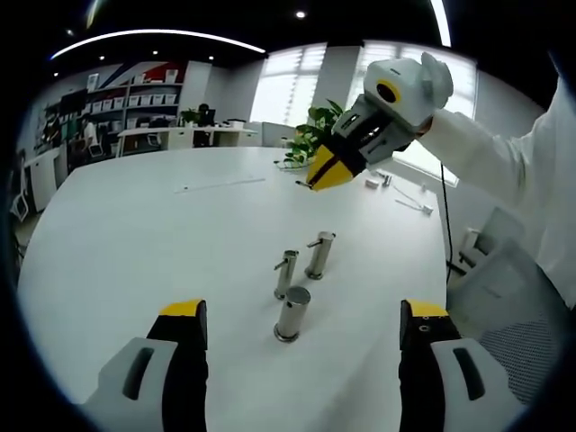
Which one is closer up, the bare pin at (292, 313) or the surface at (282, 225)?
bare pin at (292, 313)
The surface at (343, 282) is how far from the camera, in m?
0.253
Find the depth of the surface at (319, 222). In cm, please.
40.4
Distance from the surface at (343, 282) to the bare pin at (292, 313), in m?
0.135
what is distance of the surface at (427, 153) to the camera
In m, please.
1.875
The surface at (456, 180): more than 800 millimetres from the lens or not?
yes
